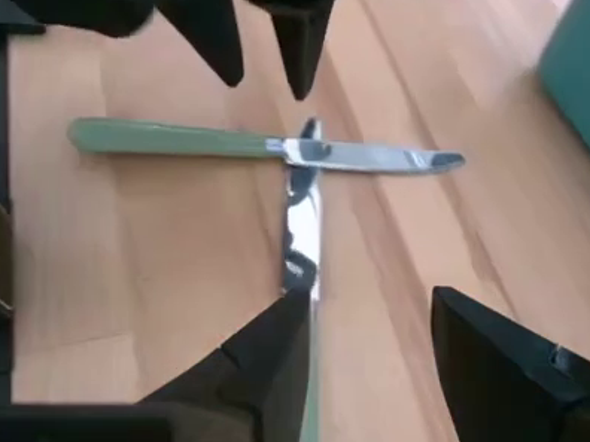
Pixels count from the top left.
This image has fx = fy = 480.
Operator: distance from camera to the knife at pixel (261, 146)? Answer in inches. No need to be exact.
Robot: Approx. 10 in.
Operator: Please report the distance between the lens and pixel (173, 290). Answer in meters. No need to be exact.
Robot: Approx. 0.21 m.
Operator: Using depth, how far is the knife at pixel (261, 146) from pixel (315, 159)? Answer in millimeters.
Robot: Approx. 30 mm.
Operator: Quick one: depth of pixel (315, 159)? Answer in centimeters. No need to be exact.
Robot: Approx. 26 cm.
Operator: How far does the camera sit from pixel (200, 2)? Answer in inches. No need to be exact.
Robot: Approx. 8 in.
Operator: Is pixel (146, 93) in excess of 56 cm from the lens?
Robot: No.
